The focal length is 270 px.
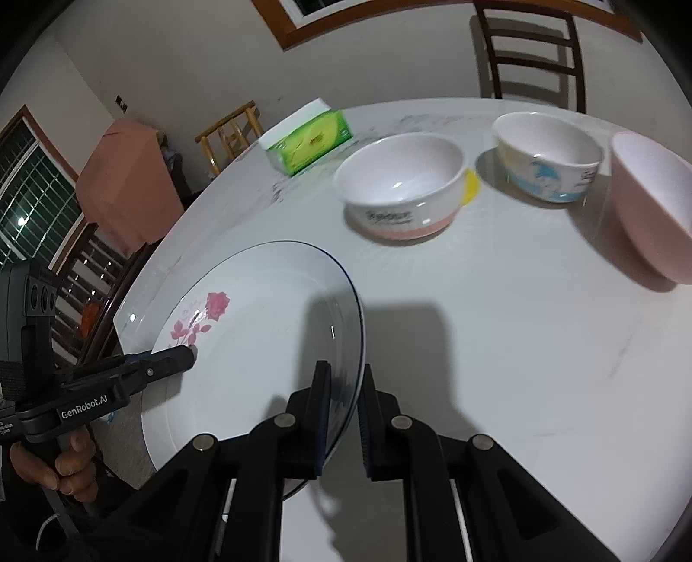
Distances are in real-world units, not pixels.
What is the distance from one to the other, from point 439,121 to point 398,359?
1.270 ft

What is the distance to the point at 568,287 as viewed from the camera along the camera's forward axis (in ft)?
0.473

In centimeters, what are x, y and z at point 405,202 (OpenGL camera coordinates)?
(4.2, 6.4, -16.5)

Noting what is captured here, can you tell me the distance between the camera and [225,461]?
0.062m

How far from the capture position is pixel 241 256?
7.02 inches

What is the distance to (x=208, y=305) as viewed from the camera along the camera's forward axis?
186 mm

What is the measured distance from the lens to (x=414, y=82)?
2.519 feet

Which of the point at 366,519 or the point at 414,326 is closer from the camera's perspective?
the point at 366,519

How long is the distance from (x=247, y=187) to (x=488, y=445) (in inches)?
20.64

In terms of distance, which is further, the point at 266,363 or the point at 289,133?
the point at 289,133

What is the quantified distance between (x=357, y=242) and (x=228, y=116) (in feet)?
4.597

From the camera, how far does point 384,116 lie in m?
0.416

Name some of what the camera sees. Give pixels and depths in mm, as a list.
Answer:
- rose plate (259, 337): 165 mm

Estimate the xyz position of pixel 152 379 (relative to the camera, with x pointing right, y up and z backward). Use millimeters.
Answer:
(-127, -54, -140)

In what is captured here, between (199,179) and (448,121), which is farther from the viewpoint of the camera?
(199,179)

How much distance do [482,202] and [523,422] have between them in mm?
197

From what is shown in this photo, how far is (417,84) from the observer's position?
77.1 cm

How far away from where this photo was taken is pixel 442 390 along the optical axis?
0.152 meters
